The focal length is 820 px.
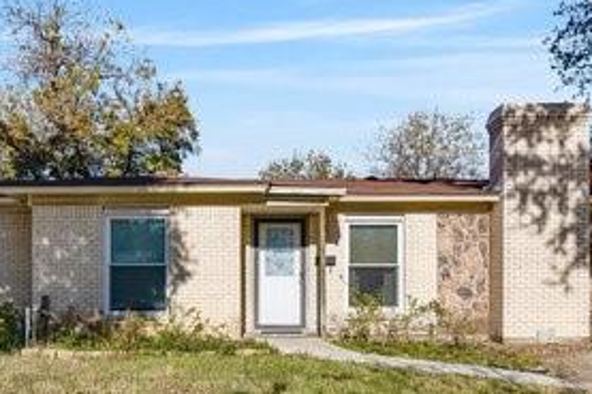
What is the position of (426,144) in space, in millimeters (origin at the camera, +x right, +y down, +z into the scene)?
(6244, -2421, 40582)

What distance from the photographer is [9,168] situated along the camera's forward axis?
2747 cm

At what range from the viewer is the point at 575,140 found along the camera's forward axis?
15162 millimetres

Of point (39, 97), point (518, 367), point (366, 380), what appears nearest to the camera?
point (366, 380)

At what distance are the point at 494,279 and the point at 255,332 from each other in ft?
14.9

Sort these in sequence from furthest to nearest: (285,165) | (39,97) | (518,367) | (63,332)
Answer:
(285,165) → (39,97) → (63,332) → (518,367)

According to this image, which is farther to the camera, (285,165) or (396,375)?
(285,165)

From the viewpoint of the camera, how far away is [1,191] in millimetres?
13987

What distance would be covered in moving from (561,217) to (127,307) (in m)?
7.86

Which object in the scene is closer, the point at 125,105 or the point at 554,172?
the point at 554,172

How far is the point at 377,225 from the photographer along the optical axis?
50.4ft

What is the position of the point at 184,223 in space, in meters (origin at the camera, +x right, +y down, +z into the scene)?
(-1.95, 0.48, 14.25)

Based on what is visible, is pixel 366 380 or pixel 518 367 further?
pixel 518 367

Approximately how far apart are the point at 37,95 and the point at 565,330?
18546 mm

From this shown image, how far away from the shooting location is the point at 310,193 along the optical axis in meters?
14.2

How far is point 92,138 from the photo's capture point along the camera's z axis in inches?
1045

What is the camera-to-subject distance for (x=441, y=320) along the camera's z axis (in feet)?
49.1

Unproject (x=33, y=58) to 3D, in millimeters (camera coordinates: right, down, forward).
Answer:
(-8868, -4583, 27786)

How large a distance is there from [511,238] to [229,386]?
831 centimetres

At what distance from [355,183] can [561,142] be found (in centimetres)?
386

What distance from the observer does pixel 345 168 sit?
42.6 meters

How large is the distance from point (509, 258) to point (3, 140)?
706 inches

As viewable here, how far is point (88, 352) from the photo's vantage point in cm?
1153
